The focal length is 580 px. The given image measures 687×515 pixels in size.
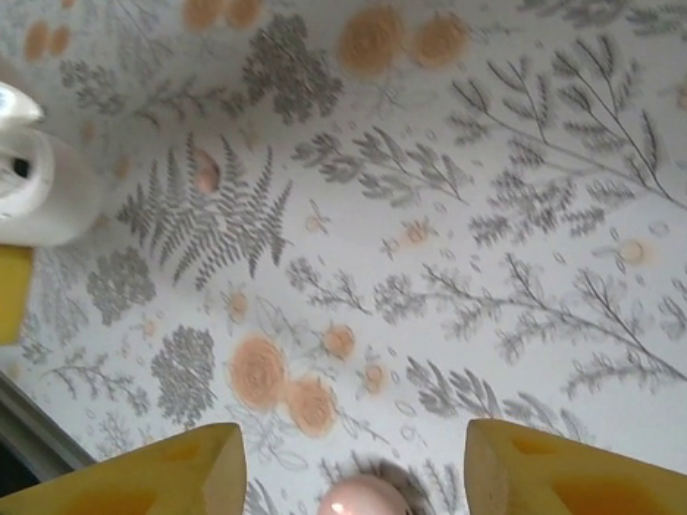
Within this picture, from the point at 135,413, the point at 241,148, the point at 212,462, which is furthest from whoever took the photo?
the point at 135,413

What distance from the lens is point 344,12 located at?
320mm

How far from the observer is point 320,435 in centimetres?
30.1

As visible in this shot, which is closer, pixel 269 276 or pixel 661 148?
pixel 661 148

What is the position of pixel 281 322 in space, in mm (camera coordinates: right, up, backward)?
(-35, -36, -322)

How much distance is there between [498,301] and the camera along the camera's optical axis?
25.7cm

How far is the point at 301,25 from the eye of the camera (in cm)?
33.6

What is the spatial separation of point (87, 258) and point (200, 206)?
120 millimetres

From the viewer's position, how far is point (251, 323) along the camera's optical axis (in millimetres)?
334

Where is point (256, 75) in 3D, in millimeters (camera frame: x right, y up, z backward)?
(-54, 113, -352)

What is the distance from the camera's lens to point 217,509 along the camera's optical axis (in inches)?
3.10

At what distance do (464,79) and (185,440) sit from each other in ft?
0.778

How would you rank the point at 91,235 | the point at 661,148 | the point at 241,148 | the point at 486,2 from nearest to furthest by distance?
the point at 661,148 < the point at 486,2 < the point at 241,148 < the point at 91,235

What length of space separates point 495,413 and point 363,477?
7.1 centimetres

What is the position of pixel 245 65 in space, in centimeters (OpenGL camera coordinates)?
(-6.2, 12.2, -35.8)

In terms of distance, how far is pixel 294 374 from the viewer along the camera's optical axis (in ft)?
1.031

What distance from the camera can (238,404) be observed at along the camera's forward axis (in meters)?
0.333

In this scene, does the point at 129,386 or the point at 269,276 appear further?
the point at 129,386

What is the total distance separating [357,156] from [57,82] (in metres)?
0.317

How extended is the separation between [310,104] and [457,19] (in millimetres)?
94

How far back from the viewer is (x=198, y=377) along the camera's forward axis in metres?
0.353

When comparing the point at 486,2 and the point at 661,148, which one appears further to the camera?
the point at 486,2

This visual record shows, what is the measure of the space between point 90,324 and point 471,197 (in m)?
0.296
